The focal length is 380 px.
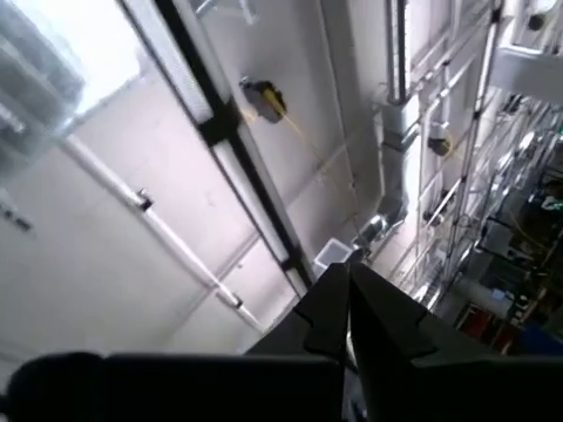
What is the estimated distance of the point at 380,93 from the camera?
316.6 centimetres

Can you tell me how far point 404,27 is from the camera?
2478 mm

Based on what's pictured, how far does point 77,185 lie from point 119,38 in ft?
2.172

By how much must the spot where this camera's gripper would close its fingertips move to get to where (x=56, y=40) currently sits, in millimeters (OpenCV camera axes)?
(-798, -614, 1278)

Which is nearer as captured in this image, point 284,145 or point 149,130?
point 149,130

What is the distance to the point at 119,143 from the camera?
70.35 inches

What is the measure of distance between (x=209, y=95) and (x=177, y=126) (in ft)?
2.543

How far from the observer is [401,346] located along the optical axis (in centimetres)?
6.0

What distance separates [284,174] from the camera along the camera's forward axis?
2.798 metres

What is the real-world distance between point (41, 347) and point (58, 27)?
1.520 m

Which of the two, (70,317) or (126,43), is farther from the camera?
(70,317)

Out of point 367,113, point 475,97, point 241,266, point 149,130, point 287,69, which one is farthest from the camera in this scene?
point 475,97

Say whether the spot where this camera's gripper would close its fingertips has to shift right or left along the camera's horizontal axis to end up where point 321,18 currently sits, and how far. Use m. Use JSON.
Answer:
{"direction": "right", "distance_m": 0.233}

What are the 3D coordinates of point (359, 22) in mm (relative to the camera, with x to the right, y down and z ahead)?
(534, -1280, 2558)

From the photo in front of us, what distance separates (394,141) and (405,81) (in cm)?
67.3

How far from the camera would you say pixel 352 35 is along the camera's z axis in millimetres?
2579

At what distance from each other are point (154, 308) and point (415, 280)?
3.601m

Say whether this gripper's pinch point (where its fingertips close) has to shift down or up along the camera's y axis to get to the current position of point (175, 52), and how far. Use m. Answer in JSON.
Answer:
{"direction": "up", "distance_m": 0.468}

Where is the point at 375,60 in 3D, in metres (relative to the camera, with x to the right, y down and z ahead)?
(0.731, -1.161, 2.891)

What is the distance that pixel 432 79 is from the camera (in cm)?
328.1

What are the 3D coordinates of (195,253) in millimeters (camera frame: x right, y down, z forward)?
(-537, 270, 2449)

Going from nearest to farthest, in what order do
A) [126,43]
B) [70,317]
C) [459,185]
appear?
1. [126,43]
2. [70,317]
3. [459,185]

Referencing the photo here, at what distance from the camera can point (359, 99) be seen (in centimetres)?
299.5

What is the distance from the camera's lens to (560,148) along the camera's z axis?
4.591 m

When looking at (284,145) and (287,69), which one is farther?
(284,145)

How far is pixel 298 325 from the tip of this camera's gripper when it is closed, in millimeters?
42

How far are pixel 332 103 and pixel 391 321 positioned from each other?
2.859 m
